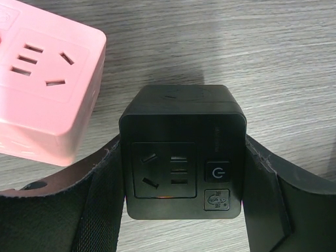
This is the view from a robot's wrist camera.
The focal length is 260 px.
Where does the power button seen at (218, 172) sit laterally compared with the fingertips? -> 1.5 cm right
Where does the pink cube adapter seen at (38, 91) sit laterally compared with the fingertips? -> 6.1 cm left
